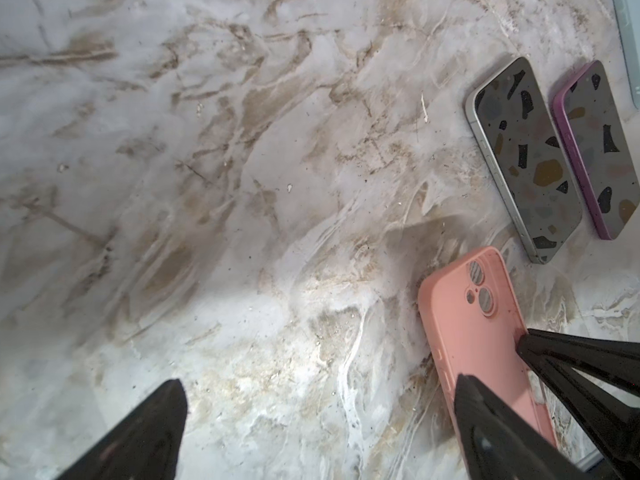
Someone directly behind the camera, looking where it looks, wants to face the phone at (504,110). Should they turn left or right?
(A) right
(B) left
(A)
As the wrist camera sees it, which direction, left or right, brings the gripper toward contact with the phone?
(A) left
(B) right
(B)
